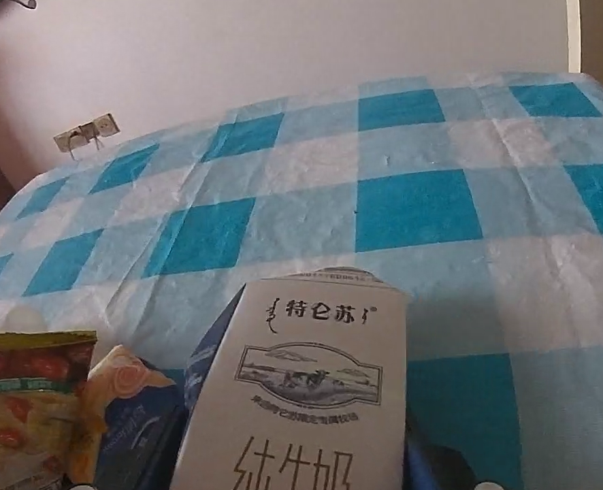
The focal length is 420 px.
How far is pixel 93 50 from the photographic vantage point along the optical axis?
127.4 centimetres

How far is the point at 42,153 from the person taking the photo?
64.01 inches

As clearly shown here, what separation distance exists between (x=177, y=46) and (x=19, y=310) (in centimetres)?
126.8

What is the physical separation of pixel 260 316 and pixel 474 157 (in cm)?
15.5

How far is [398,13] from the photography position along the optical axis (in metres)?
1.084

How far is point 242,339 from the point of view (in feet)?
0.388

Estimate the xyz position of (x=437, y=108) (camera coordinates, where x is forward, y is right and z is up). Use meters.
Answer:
(0.263, 0.090, 0.094)

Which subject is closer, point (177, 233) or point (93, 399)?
point (93, 399)

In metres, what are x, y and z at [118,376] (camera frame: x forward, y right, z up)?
(0.140, -0.068, -0.047)

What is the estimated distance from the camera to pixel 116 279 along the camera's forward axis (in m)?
0.219

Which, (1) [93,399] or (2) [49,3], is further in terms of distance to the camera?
(2) [49,3]

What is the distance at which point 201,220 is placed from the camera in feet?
0.770

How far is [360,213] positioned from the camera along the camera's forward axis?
0.659 ft

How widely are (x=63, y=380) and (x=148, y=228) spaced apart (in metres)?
0.134

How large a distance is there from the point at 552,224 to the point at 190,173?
226 millimetres

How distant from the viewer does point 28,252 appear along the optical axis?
0.936 feet

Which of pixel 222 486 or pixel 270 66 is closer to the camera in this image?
pixel 222 486

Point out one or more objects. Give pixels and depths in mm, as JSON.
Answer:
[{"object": "yellow bag", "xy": [9, 415], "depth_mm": 111}, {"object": "white milk carton", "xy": [288, 469], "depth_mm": 86}]
